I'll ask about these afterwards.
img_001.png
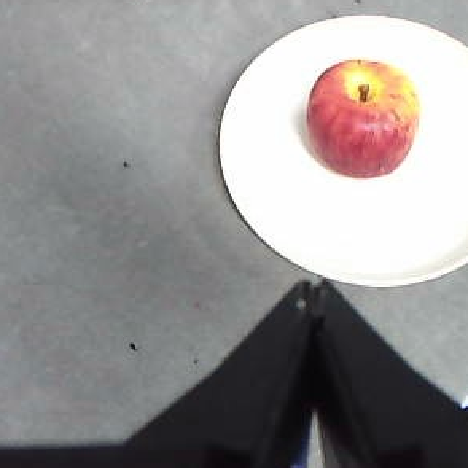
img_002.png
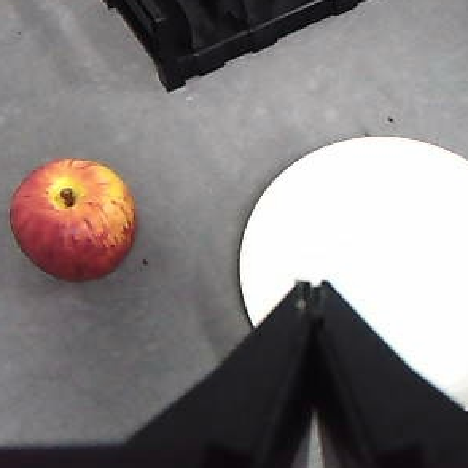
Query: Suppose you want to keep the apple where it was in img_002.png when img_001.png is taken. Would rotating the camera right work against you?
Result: No.
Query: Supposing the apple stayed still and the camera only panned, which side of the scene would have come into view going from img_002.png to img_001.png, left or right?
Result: Left.
